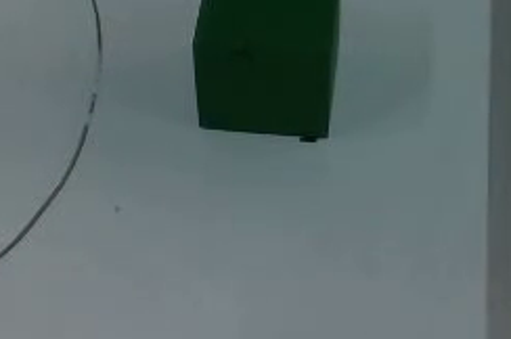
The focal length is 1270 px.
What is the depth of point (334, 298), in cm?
43.8
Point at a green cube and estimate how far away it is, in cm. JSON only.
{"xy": [269, 40], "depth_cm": 44.9}
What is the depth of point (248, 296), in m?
0.439
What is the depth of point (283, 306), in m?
0.436
